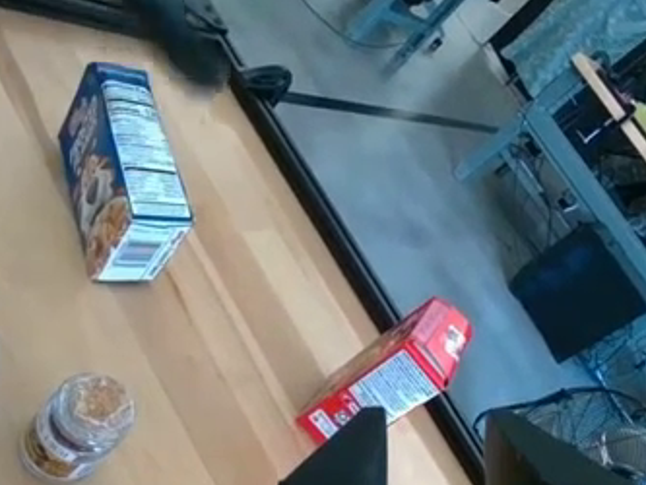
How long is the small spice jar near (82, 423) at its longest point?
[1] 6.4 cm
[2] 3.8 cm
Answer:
[1]
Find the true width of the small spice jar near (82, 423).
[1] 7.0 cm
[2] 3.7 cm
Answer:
[2]
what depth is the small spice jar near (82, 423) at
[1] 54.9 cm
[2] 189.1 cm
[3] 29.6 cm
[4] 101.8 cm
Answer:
[3]
